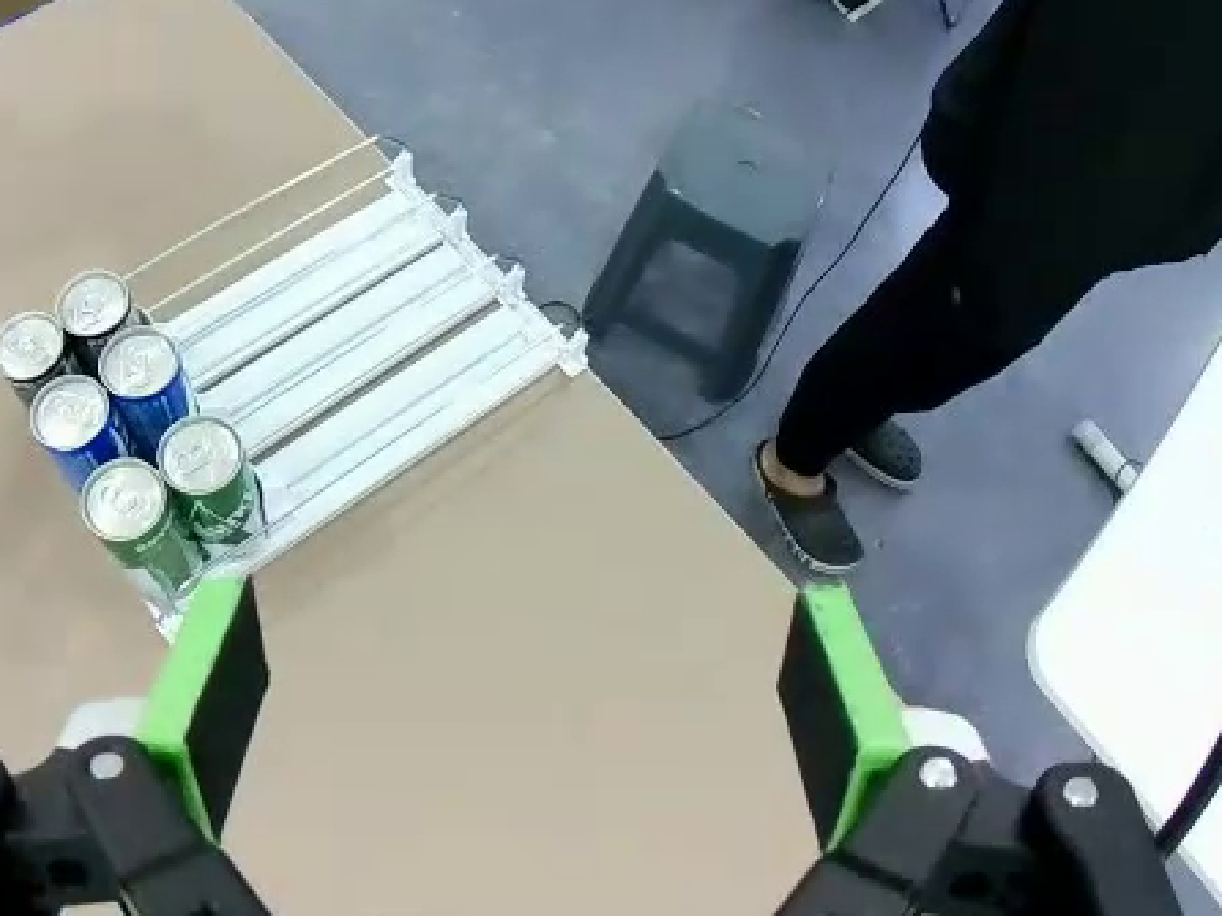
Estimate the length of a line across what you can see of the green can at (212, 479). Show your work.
Physical size ≈ 4.8 cm
Endpoints: (175, 497), (247, 464)
Size in the image = √((247 − 175)² + (497 − 464)²) = 79 px
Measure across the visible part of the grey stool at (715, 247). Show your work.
Physical size ≈ 27.6 cm
Endpoints: (635, 205), (785, 284)
Size in the image = √((785 − 635)² + (284 − 205)²) = 170 px
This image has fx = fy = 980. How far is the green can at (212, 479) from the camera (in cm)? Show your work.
Depth = focal length × physical size / size in the image = 980 × 4.8 / 79 = 59.5 cm
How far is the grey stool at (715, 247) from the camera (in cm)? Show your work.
Depth = focal length × physical size / size in the image = 980 × 27.6 / 170 = 159.1 cm
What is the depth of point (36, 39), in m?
0.918
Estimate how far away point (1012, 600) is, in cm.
166.1
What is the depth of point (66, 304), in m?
0.623
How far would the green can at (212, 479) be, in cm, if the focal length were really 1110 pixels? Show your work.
Depth = focal length × physical size / size in the image = 1110 × 4.8 / 79 = 67.4 cm
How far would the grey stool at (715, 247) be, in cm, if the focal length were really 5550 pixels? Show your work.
Depth = focal length × physical size / size in the image = 5550 × 27.6 / 170 = 901.1 cm
